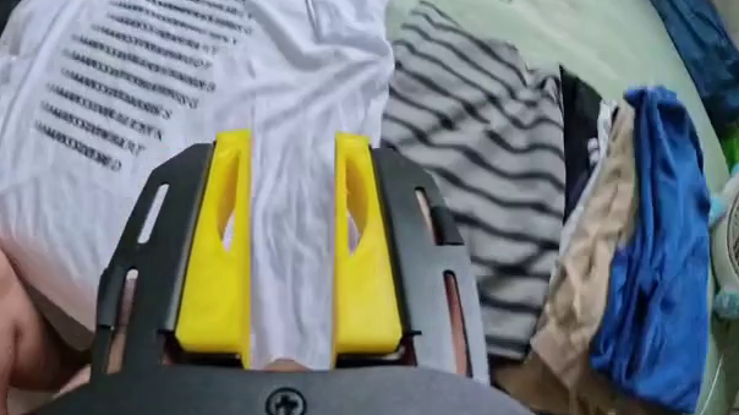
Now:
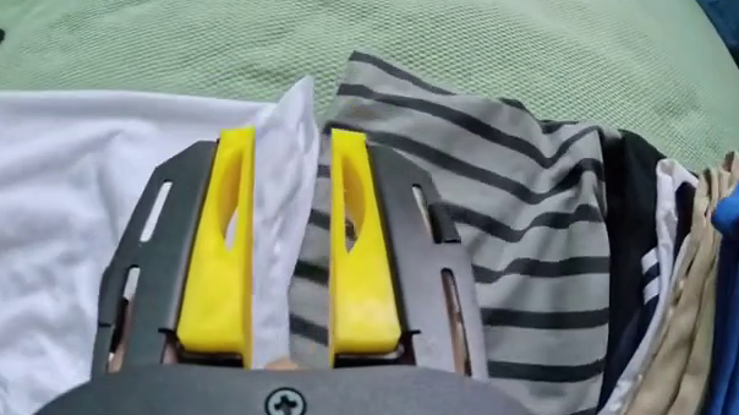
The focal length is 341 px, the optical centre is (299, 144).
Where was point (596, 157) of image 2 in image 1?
[556, 76]
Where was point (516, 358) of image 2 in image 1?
[506, 169]
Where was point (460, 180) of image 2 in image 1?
[474, 71]
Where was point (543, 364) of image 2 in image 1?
[524, 174]
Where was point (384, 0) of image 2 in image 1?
out of view
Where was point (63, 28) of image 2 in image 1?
out of view
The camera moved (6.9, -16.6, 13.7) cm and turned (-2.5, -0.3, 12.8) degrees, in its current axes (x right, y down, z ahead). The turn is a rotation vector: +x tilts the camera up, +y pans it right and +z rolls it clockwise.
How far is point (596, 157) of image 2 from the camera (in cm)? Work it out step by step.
Match in image 1: (556, 76)
Lens distortion: too large to triangulate
Depth by eye ≈ 18.2 cm
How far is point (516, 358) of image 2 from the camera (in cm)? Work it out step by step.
Match in image 1: (506, 169)
Lens distortion: too large to triangulate
Depth by eye ≈ 16.1 cm
